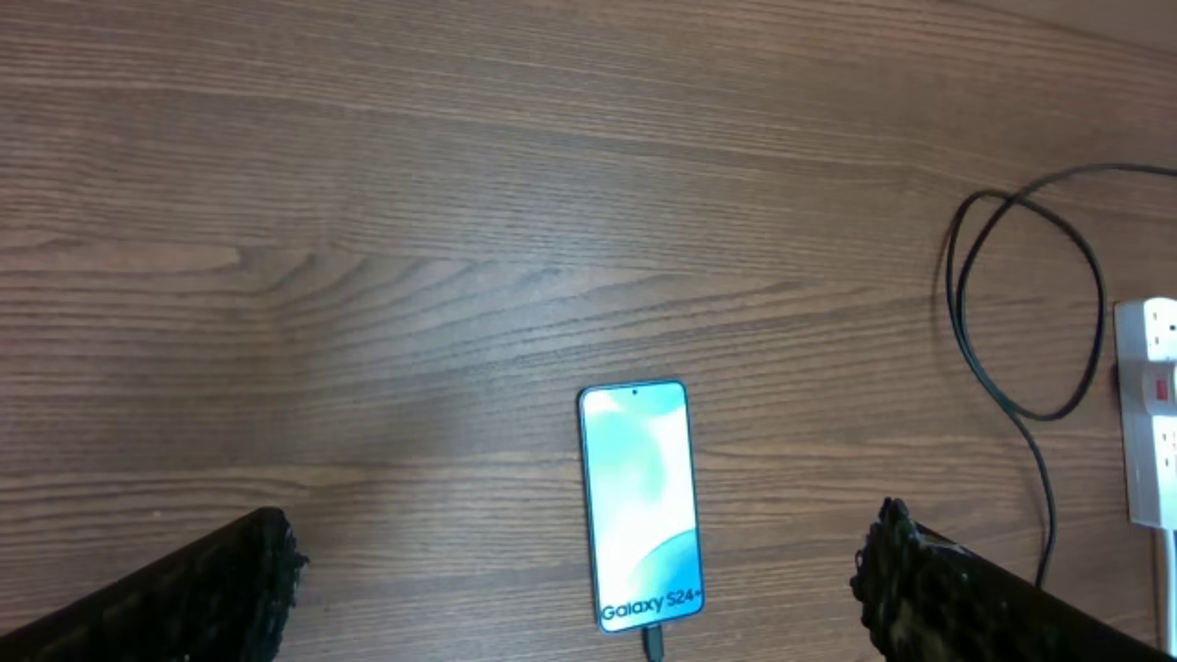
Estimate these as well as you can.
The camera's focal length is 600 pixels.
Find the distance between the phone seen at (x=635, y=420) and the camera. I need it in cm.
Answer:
39.6 centimetres
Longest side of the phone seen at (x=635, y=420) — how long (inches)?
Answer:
6.2 inches
